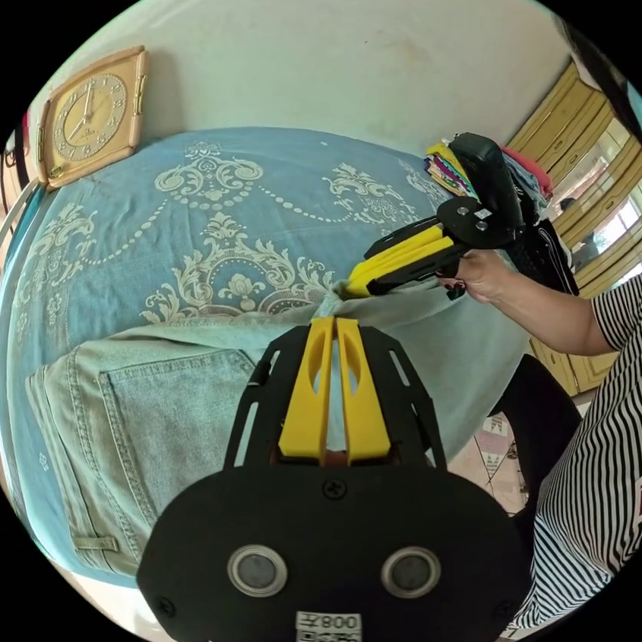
> Need depth of the point at x=305, y=168 from the camera.
About 51.9cm
> what is distance of the point at x=409, y=140 to the camera
About 86.8cm
> What distance separates the point at x=391, y=173 from the camera?
About 68.7cm
> Okay, the point at x=358, y=153 versus the point at x=207, y=177: which one's closer to the camera?
The point at x=207, y=177
> Is the point at x=238, y=241 more distant from the camera than 20cm?
Yes
> Measure the straight-line distance from the point at x=305, y=168 to the point at x=409, y=140.
About 84.8cm
> Give me the direct distance from the point at x=151, y=384 to the point at x=358, y=153.
About 94.0cm
